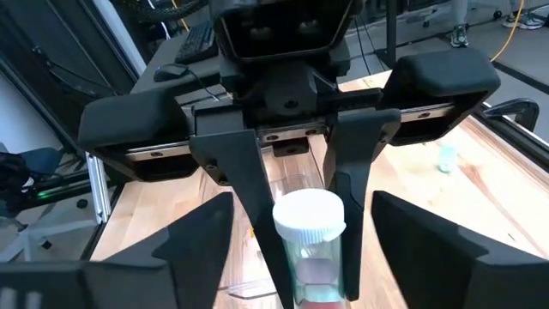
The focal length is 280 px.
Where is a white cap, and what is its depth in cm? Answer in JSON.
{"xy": [307, 210], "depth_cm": 10.9}
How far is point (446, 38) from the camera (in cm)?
259.6
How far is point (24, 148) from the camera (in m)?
2.196
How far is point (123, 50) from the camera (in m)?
2.962
